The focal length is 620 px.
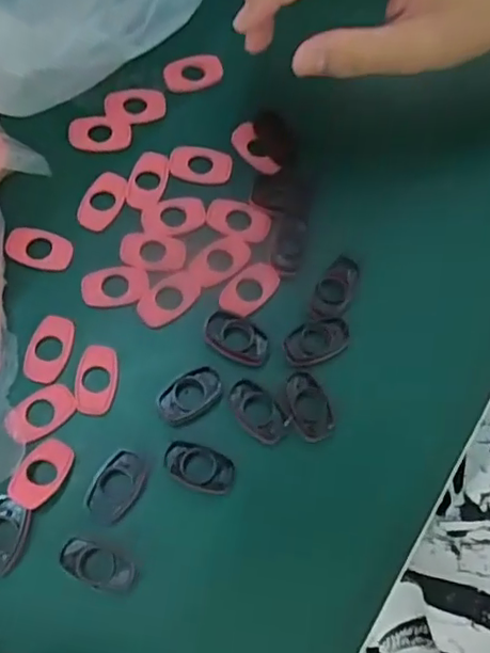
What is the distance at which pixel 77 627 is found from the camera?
0.26 m

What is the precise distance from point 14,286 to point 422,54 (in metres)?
0.22

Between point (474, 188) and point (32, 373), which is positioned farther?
point (474, 188)

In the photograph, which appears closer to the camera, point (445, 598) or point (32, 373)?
point (32, 373)

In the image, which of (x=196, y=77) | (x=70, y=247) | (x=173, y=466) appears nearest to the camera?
(x=173, y=466)

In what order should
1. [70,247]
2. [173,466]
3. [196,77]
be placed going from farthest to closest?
[196,77], [70,247], [173,466]

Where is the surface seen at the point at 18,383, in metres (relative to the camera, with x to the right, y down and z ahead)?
(-0.106, 0.027, 0.282)

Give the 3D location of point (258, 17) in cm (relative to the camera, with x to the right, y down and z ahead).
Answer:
(0.5, -13.7, 28.3)

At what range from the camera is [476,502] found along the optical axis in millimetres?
382

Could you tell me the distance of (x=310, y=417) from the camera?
0.29 meters

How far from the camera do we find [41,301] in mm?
298

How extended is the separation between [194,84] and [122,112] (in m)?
0.05

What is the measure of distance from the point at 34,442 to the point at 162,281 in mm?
99

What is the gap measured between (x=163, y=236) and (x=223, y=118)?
7.9 centimetres

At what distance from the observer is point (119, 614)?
263 mm

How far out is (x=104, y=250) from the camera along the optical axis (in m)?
0.31

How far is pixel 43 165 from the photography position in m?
0.32

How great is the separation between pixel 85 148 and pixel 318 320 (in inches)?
6.12

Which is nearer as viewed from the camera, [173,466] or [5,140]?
[173,466]

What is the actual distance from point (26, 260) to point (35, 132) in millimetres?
72

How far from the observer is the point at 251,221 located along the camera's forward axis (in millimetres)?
326

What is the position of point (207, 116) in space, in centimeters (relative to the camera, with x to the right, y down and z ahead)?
(-2.2, -11.5, 34.7)

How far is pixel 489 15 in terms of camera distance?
11.41 inches
